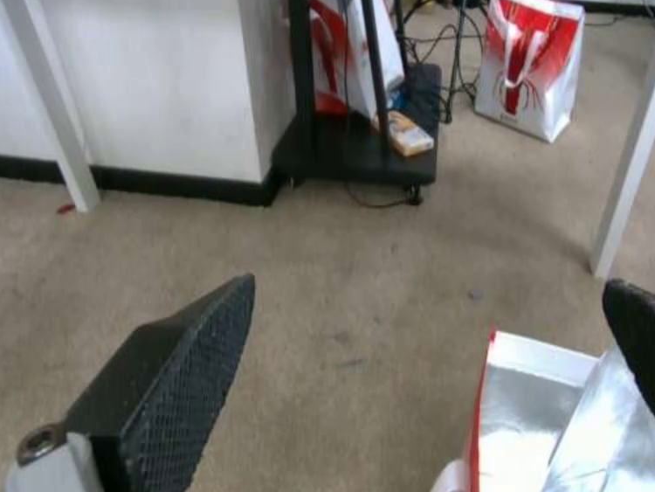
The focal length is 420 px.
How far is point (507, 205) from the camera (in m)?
1.112
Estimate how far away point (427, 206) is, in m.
1.089
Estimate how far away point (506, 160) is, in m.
1.270
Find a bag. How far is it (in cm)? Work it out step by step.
Pixel: (534, 33)
Opposite edges: (482, 57), (577, 71)
Size in the image = √((577 − 482)² + (71 − 57)²) = 96 px
Real size ≈ 29.9 cm
Depth = focal length × real size ÷ size in the image = 420 × 29.9 ÷ 96 = 130.8 cm
